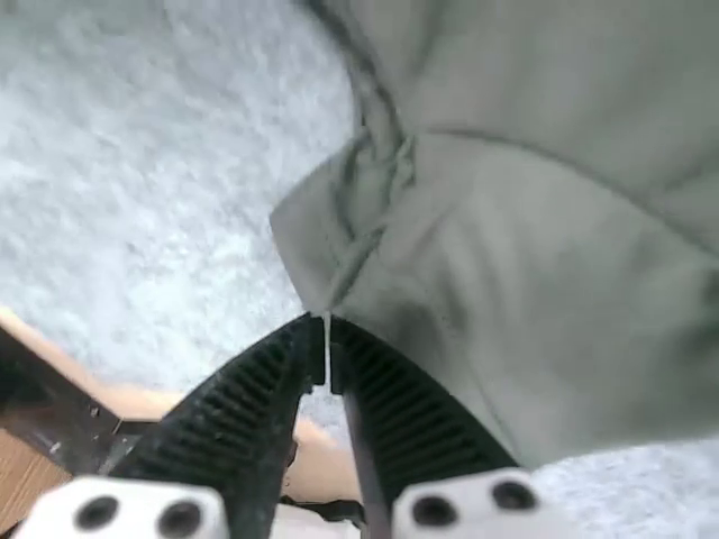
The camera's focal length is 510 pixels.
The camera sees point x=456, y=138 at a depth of 114 mm.
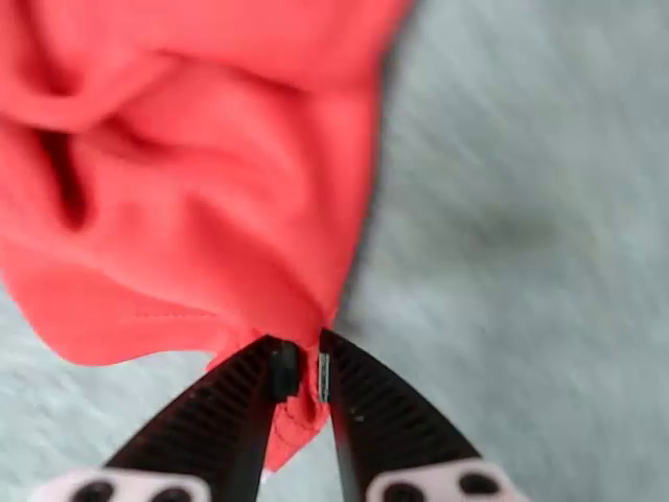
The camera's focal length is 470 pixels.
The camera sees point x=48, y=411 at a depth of 161 mm.
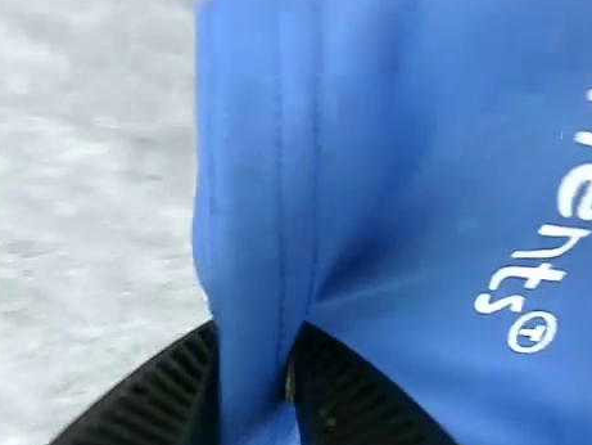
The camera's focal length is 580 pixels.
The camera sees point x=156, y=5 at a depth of 114 mm.
